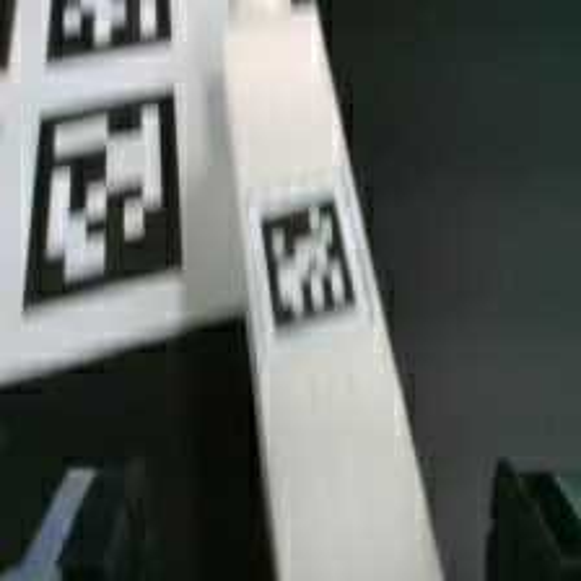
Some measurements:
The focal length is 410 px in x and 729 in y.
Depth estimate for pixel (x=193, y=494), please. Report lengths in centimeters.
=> 11.0
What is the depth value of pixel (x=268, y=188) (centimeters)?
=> 10.6
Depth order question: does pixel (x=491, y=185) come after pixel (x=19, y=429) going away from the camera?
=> Yes.
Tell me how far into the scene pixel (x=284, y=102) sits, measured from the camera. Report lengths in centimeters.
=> 11.6
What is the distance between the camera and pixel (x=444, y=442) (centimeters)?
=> 11.8
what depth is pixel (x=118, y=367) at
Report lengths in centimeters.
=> 12.1
